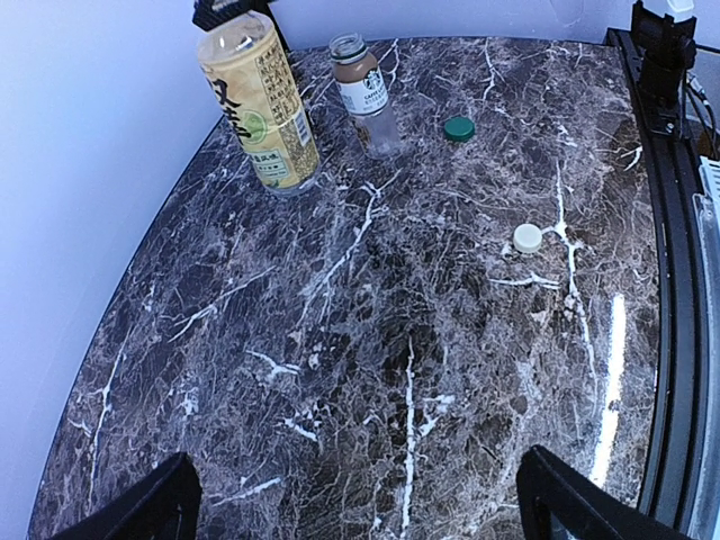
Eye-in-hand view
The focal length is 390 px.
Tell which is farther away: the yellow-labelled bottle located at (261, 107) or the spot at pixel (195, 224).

the spot at pixel (195, 224)

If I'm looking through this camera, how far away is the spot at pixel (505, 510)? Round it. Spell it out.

ten inches

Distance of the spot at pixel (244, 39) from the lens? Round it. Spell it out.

nine inches

